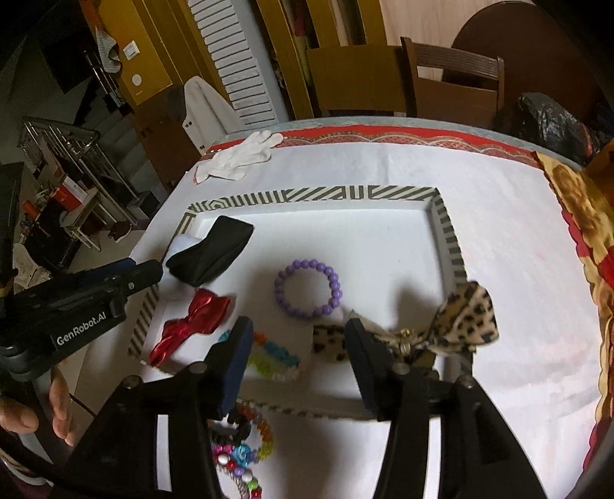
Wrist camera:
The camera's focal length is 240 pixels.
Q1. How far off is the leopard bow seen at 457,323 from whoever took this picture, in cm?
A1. around 12.2 cm

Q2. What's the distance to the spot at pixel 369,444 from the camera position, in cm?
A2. around 14.3 cm

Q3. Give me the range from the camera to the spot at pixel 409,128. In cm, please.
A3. around 36.6 cm

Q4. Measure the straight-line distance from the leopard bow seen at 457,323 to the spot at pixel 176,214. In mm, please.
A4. around 429 mm

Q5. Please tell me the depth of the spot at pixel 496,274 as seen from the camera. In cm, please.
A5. around 18.7 cm

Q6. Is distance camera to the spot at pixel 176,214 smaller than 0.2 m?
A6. no

